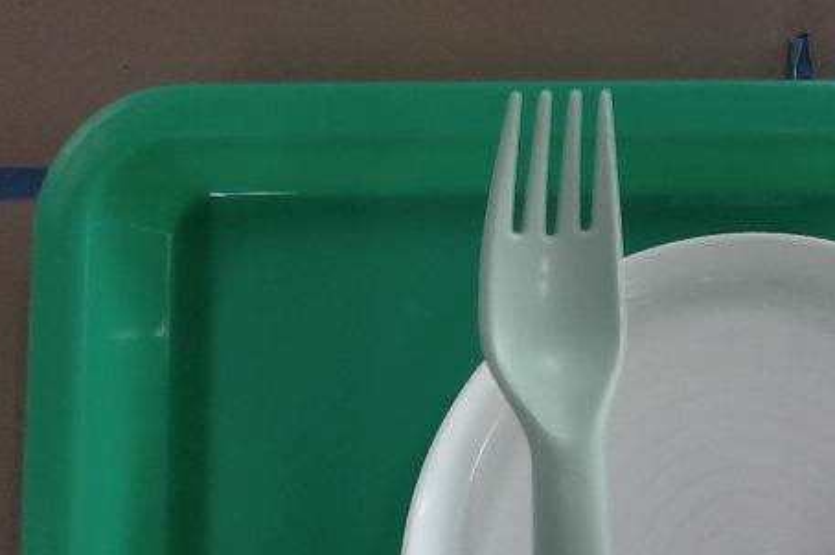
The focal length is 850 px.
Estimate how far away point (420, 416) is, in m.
0.25
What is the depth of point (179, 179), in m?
0.24
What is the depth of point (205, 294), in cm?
25.0
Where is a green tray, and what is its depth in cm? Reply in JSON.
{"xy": [252, 324], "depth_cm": 25.0}
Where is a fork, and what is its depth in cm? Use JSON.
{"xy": [552, 289], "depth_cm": 15.7}
